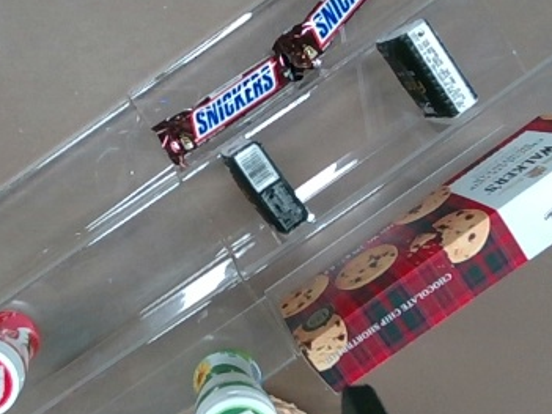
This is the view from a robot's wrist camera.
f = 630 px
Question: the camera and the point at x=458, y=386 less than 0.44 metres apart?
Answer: nope

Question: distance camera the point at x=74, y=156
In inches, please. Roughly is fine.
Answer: About 22 inches from the camera.

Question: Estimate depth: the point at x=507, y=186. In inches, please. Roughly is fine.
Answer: Maybe 16 inches.

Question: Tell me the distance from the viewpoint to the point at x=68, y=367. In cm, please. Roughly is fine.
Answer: About 58 centimetres from the camera.

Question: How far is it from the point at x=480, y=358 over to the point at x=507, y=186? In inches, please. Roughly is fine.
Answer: Looks like 12 inches.

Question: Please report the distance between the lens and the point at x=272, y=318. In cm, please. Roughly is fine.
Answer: The depth is 48 centimetres.

